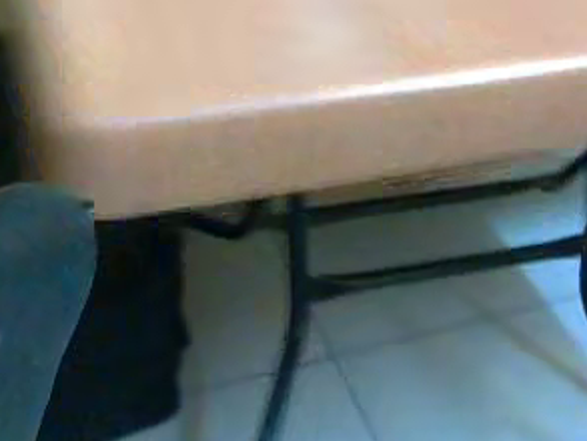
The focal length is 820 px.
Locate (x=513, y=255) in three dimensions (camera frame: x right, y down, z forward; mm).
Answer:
(226, 36, 850)

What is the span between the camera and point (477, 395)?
0.957 m

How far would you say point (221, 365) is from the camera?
0.950 m

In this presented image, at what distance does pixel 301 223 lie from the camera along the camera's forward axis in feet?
2.524

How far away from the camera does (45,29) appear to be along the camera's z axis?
0.165m

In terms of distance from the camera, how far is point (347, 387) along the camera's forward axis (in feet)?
3.107

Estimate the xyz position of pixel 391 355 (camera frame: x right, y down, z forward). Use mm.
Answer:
(116, 161, 985)

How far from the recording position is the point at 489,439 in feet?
3.010

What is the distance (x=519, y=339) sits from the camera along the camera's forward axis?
3.364ft

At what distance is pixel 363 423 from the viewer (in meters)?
0.915

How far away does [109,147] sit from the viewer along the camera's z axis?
0.145 meters
